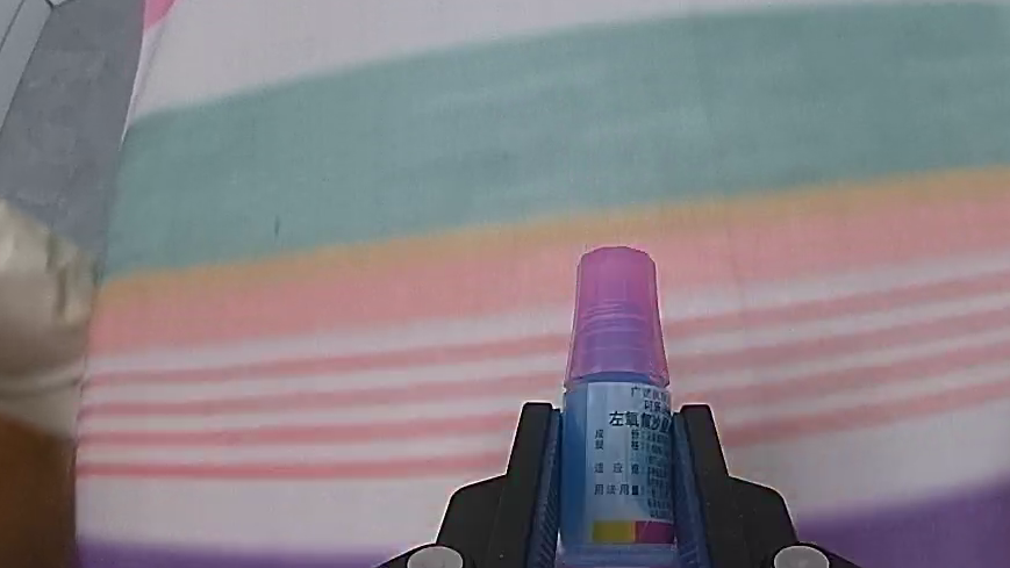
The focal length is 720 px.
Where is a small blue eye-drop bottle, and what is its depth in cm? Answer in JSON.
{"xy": [615, 404], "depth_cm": 11.4}
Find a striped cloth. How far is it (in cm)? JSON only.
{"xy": [932, 131], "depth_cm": 24.7}
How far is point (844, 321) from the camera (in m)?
0.22
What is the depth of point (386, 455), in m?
0.21
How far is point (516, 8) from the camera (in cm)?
28.6
